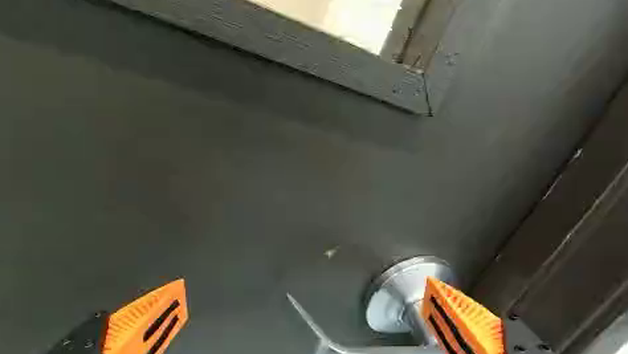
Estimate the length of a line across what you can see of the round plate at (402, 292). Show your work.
Actual size ~ 8.3 cm
Opposite edges: (371, 327), (435, 257)
Apparent size = sqrt((435 - 371)**2 + (327 - 257)**2) = 95 px
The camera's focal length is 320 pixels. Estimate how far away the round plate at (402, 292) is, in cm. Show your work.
Depth = focal length * actual size / apparent size = 320 * 8.3 / 95 = 28.0 cm
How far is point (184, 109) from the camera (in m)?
0.161
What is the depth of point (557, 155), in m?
0.235
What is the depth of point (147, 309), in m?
0.148
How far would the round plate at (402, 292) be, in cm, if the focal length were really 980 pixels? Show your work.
Depth = focal length * actual size / apparent size = 980 * 8.3 / 95 = 85.6 cm
